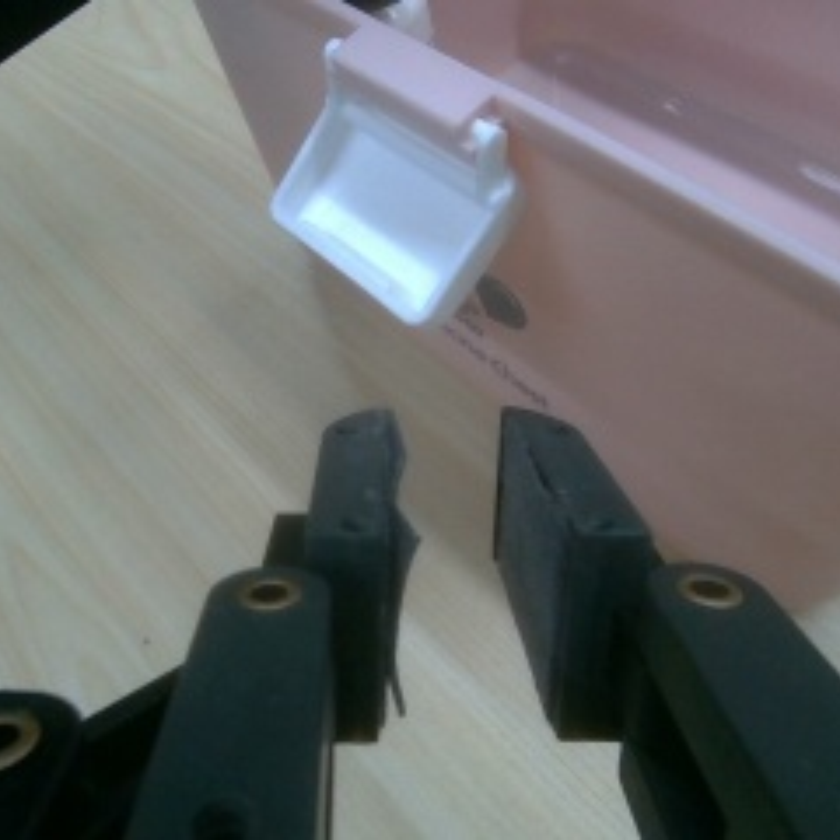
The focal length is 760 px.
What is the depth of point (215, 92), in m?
0.339
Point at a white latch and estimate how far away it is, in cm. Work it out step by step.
Position in the image: (397, 194)
Endpoints: (350, 273), (455, 64)
Size in pixels = √((455 - 350)² + (273 - 64)²) = 234 px
Actual size ≈ 4.0 cm
Distance = focal length · actual size / size in pixels = 760 · 4.0 / 234 = 13.0 cm
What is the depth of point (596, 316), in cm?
14.2
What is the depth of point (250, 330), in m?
0.274
